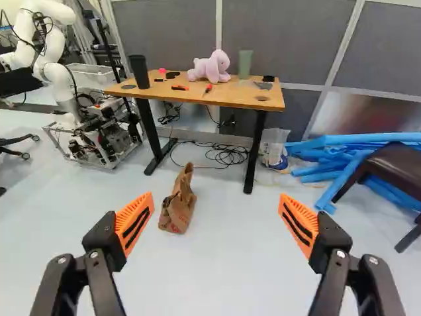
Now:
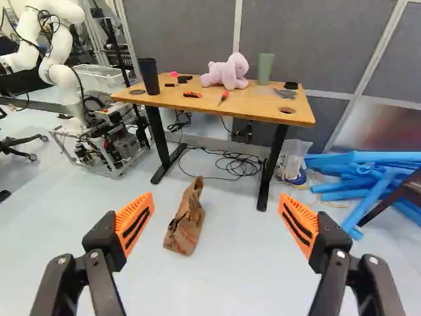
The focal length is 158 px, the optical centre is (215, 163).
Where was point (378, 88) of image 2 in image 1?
[345, 79]
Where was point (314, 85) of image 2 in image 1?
[289, 79]
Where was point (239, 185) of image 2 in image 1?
[228, 172]
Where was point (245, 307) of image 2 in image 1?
[234, 272]
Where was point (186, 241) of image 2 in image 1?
[179, 220]
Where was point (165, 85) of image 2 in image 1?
[154, 80]
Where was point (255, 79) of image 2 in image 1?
[237, 74]
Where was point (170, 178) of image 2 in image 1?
[163, 169]
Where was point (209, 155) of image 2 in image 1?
[199, 147]
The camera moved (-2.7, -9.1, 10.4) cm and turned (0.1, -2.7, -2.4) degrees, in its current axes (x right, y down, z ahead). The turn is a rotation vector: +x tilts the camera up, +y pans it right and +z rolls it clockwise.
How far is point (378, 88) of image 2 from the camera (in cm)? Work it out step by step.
Same point in image 1: (345, 79)
Lens distortion: too large to triangulate
Estimated depth ~ 104.0 cm
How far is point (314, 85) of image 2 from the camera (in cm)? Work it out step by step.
Same point in image 1: (289, 79)
Lens distortion: small
Corrected for the turn = (289, 79) rotated by (-0.1, 2.7, 2.4) degrees = (302, 81)
Disparity in x = 302 - 314 = -12 px
Pixels from centre = 302 - 215 = 87 px
Depth = (focal length * move right - pixels from centre * move ahead) / disparity = (158 * (-2.7) - 87 * 10.4) / (-12) = (-426.6 - 904.8) / (-12) = -1331.4 / (-12) = 111.0 cm
